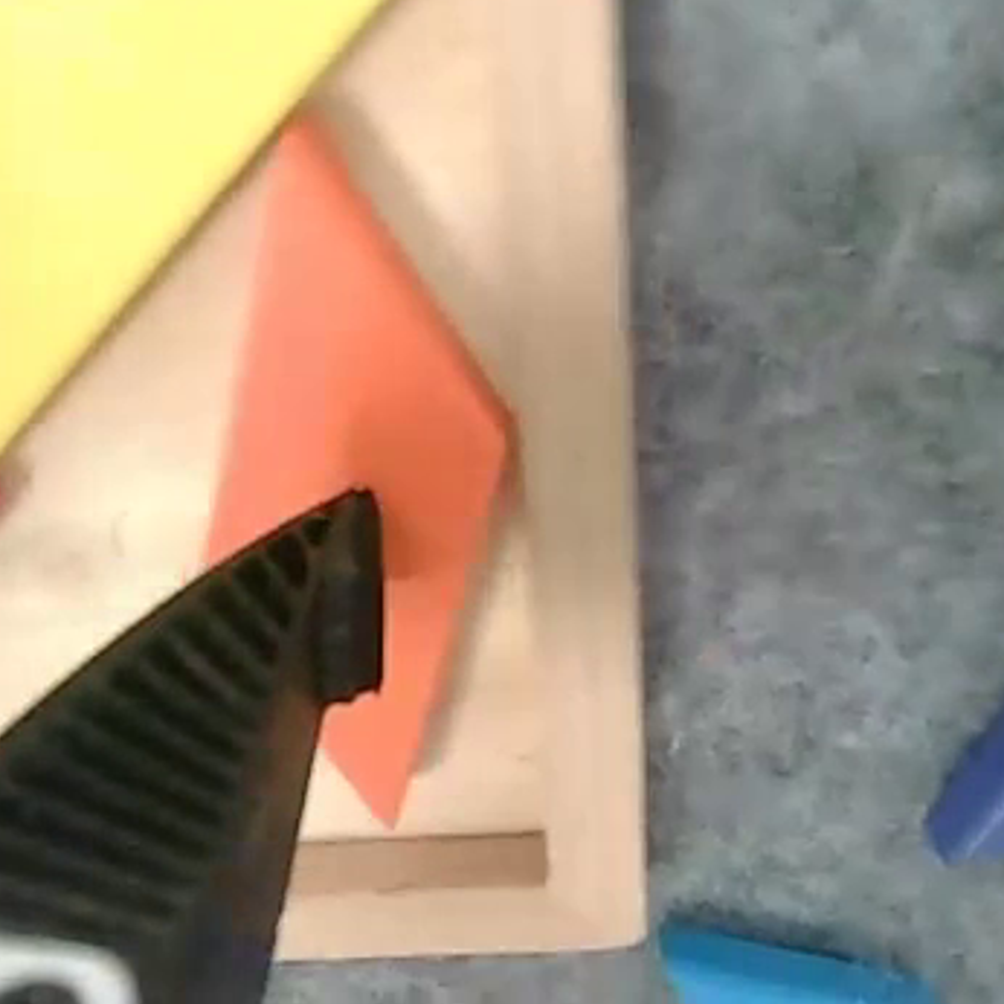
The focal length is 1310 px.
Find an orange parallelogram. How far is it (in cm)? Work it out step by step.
Location: (364, 401)
Opposite edges: (221, 454), (499, 498)
Apparent span = sqrt((499 - 221)^2 + (498 - 454)^2) = 281 px
Actual span ≈ 2.8 cm
Depth = focal length * actual span / apparent span = 1310 * 2.8 / 281 = 13.1 cm
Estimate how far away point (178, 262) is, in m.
0.127
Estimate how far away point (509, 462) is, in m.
0.133
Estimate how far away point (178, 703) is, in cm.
9.6
